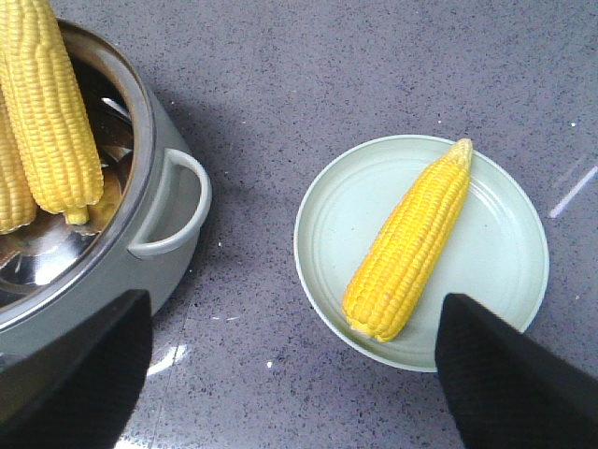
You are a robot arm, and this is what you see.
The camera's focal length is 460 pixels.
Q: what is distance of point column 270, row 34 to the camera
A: 0.514 m
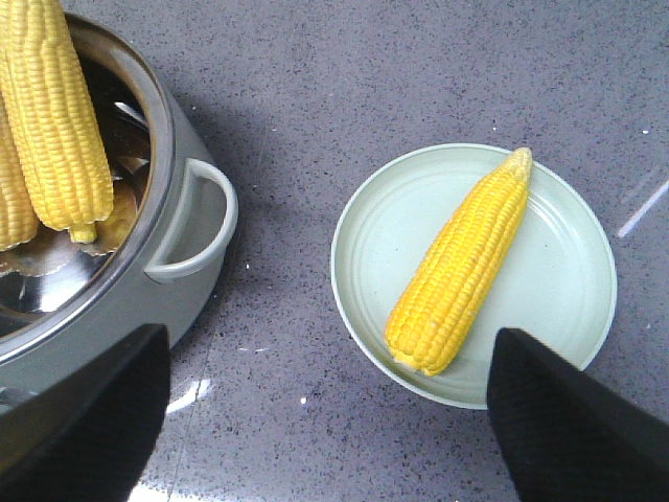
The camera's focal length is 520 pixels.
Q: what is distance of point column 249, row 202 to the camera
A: 0.437 m
